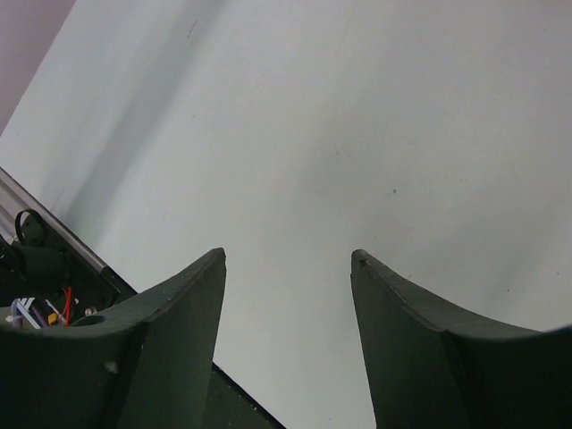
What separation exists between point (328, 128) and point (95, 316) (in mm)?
319

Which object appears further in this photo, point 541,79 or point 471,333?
point 541,79

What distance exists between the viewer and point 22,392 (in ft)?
0.139

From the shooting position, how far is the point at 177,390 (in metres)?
0.087

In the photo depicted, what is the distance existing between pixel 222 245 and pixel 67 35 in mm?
442

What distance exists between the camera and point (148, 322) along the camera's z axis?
0.241 ft

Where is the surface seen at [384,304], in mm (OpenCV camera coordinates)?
(26, 24, 96)

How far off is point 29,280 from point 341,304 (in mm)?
351

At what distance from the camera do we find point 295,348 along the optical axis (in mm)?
340

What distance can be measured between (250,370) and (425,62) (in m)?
0.354

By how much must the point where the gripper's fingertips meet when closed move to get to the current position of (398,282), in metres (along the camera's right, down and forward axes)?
(0.033, 0.003, -0.047)

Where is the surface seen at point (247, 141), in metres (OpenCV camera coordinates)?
(-0.049, -0.085, 0.396)

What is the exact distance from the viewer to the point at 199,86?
1.419 feet

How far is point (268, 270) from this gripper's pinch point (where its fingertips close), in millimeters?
218

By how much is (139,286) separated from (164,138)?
0.184m

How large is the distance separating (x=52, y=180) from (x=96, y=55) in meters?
0.194

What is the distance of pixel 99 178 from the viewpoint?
1.528 ft

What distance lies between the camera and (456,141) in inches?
12.57

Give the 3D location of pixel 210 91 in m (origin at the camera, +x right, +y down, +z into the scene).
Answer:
(-0.097, -0.153, 0.426)

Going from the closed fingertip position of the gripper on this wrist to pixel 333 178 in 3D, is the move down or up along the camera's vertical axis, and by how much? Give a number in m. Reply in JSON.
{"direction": "up", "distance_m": 0.056}

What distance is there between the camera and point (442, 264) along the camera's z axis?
307 millimetres

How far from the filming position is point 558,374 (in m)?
0.039

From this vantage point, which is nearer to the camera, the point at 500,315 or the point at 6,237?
the point at 500,315

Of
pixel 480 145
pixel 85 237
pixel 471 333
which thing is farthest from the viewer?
pixel 85 237

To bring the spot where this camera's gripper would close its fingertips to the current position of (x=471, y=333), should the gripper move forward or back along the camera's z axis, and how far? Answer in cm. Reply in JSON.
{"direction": "back", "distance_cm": 8.7}

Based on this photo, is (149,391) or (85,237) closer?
(149,391)

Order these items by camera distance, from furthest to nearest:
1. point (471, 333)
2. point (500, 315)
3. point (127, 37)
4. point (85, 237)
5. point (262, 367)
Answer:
point (127, 37) → point (85, 237) → point (262, 367) → point (500, 315) → point (471, 333)
